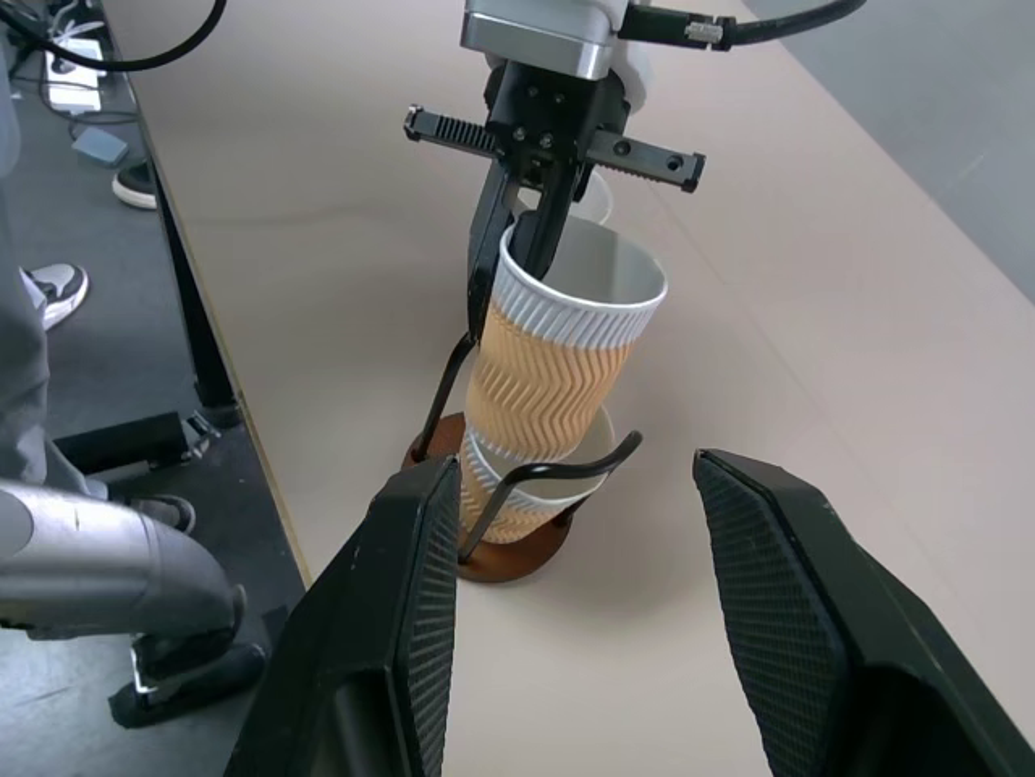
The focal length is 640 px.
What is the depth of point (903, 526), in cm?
44.6
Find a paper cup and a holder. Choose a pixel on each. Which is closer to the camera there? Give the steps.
Paper cup: at (558, 339), depth ≈ 23.3 cm
Holder: at (487, 562), depth ≈ 33.7 cm
Comparison: 23.3 < 33.7
Answer: paper cup
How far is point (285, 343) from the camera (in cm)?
38.6
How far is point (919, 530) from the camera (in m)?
0.449
